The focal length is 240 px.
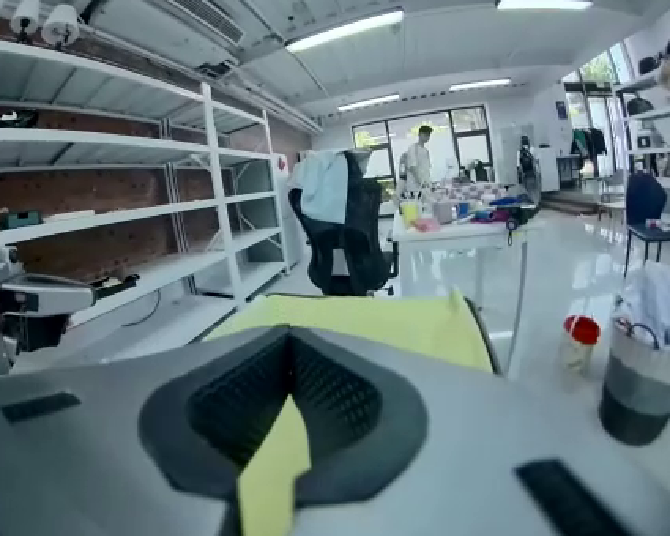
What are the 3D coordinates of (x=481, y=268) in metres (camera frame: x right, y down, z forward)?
(1.000, 0.037, 1.565)

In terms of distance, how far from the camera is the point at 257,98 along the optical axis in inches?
106.51

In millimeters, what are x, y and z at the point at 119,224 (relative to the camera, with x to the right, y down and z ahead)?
(-1614, -253, 1340)

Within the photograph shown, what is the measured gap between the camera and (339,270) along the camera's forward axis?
1.350 meters

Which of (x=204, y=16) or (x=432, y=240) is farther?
(x=204, y=16)

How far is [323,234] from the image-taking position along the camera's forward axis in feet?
4.502

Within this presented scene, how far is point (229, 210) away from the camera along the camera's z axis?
2.608 meters

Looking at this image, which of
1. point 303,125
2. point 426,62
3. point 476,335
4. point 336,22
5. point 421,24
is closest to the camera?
point 476,335

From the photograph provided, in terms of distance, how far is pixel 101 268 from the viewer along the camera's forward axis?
1243 mm

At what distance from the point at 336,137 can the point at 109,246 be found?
5196mm

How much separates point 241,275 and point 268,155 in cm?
134.3

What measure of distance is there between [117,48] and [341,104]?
3924 millimetres

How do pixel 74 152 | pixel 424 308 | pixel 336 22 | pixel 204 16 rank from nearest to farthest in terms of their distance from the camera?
1. pixel 424 308
2. pixel 74 152
3. pixel 204 16
4. pixel 336 22

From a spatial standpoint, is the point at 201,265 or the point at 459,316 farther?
the point at 201,265

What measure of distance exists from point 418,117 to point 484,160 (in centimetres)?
181.8

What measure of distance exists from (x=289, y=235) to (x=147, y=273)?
5.910 feet

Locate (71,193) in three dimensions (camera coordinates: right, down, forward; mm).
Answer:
(-1703, -394, 934)

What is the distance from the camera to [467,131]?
4617 mm

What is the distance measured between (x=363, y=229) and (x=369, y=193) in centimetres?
20.9

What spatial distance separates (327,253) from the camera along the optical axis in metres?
1.355

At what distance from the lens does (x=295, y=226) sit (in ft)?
10.319

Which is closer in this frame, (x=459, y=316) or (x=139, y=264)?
(x=459, y=316)

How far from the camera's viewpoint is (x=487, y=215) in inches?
33.06
